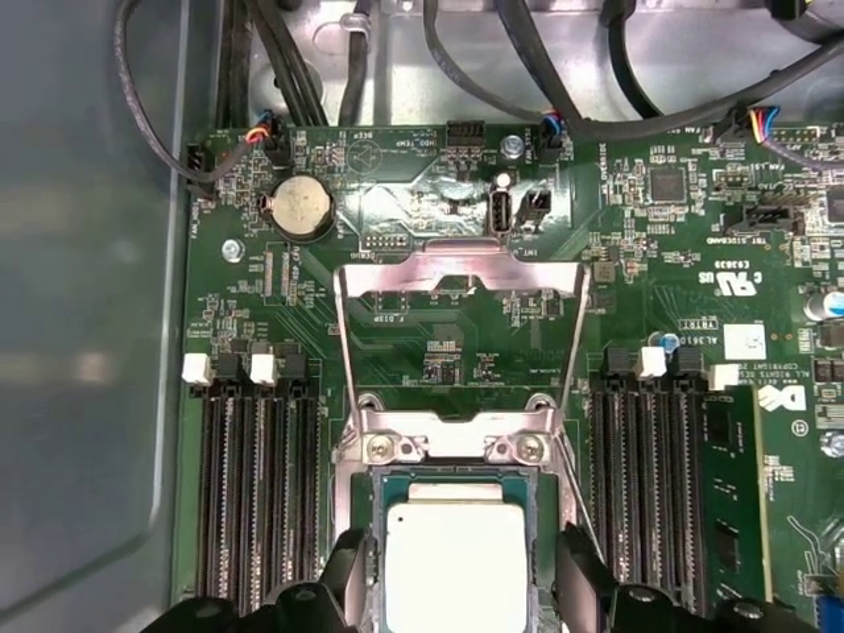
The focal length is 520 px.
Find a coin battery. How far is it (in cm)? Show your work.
Position in the image: (301, 206)
Endpoints: (276, 183), (326, 233)
Apparent span = sqrt((326 - 276)^2 + (233 - 183)^2) = 71 px
Actual span: about 2.4 cm
Distance = focal length * actual span / apparent span = 520 * 2.4 / 71 = 17.6 cm
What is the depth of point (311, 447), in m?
0.17
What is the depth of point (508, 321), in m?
0.17
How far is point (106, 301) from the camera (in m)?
0.14
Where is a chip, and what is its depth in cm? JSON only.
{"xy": [455, 569], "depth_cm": 15.5}
